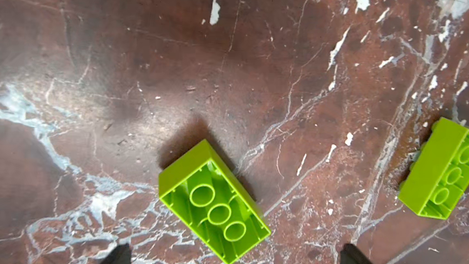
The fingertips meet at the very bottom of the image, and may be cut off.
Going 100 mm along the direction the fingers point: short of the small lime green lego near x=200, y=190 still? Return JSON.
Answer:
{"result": false}
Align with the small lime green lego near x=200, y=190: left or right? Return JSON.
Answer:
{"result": "left"}
